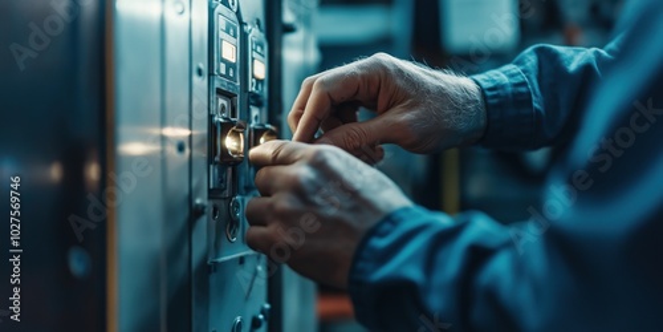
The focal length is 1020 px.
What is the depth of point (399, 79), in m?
0.92
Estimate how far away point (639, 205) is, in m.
0.68
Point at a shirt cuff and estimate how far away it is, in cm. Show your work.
Location: (507, 108)
Edge pixels: (501, 68), (512, 149)
Apparent span = sqrt((512 - 501)^2 + (149 - 68)^2) = 82 px
Actual span: about 8.0 cm
Depth = focal length * actual span / apparent span = 1020 * 8.0 / 82 = 99.5 cm
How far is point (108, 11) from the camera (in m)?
0.73
